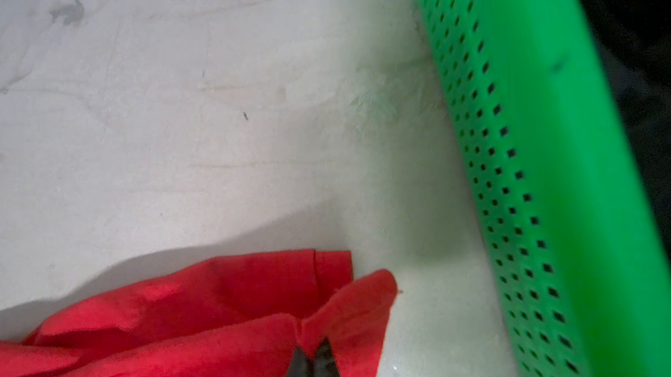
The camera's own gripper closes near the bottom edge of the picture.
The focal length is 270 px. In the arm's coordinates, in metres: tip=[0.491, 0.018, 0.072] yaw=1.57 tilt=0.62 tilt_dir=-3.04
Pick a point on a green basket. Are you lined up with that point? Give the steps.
Green basket: at (606, 265)
Where the gripper would land if it went straight down: (315, 324)
Gap right in the picture ≈ 0.057 m
Gap up in the picture ≈ 0.033 m
Picture right, in the arm's axes = (cos(yaw), sin(yaw)) = (cos(1.57), sin(1.57)) = (0.001, 1.000)
Picture up, in the arm's axes = (-sin(yaw), cos(yaw)) = (-1.000, 0.001)
Move = gap right · picture right + gap up · picture up = 0.057 · (0.001, 1.000) + 0.033 · (-1.000, 0.001) = (-0.033, 0.057) m
New position = tip + move = (0.491, 0.018) + (-0.033, 0.057) = (0.458, 0.075) m
Length of the move = √((-0.033)² + 0.057²) = 0.066 m
Lined up (within 0.02 m)? 0.066 ≥ 0.02, so no
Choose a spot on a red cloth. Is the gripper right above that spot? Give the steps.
Red cloth: at (155, 366)
Where the gripper would land if it went straight down: (315, 324)
Gap right in the picture ≈ -0.076 m
Gap up in the picture ≈ -0.015 m
Picture right, in the arm's axes = (cos(yaw), sin(yaw)) = (cos(1.57), sin(1.57)) = (0.001, 1.000)
Picture up, in the arm's axes = (-sin(yaw), cos(yaw)) = (-1.000, 0.001)
Move = gap right · picture right + gap up · picture up = -0.076 · (0.001, 1.000) + (-0.015) · (-1.000, 0.001) = (0.015, -0.076) m
New position = tip + move = (0.491, 0.018) + (0.015, -0.076) = (0.506, -0.058) m
Length of the move = √(0.015² + (-0.076)²) = 0.077 m
Lined up (within 0.02 m)? 0.077 ≥ 0.02, so no
